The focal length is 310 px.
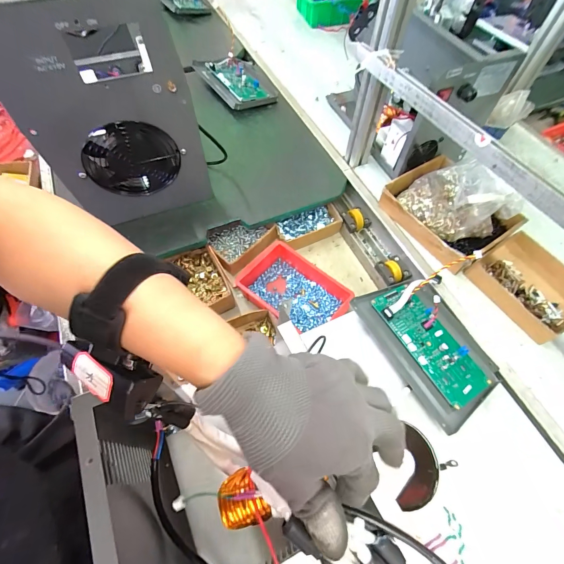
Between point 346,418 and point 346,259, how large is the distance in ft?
1.81

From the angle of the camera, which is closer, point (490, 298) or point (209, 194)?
point (490, 298)

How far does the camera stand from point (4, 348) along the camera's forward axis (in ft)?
2.97

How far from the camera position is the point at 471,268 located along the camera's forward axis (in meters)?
0.59

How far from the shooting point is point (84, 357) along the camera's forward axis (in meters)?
0.22

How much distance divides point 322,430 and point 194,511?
1.175 feet

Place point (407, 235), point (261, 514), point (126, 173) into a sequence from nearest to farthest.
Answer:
1. point (261, 514)
2. point (126, 173)
3. point (407, 235)

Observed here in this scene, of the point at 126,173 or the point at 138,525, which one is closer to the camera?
the point at 138,525

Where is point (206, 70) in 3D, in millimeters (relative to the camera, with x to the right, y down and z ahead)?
(-212, -593, 879)

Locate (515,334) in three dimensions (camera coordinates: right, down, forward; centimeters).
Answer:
(40.4, 9.0, 54.3)

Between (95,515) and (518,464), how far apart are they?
52.8cm

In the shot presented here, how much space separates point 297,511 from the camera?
0.603ft

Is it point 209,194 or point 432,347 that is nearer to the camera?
point 432,347

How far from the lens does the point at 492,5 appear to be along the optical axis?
3.466ft

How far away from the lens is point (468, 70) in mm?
525

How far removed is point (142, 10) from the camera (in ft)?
1.22

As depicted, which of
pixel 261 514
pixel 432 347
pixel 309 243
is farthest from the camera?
pixel 309 243

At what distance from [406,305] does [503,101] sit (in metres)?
0.58

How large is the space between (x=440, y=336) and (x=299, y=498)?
0.42 meters

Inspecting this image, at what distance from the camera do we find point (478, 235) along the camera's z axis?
60.0 cm

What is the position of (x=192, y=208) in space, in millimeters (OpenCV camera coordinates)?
(-188, -153, 659)

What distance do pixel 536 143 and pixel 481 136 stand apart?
0.59 metres

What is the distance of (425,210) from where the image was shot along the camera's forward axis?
0.59 m
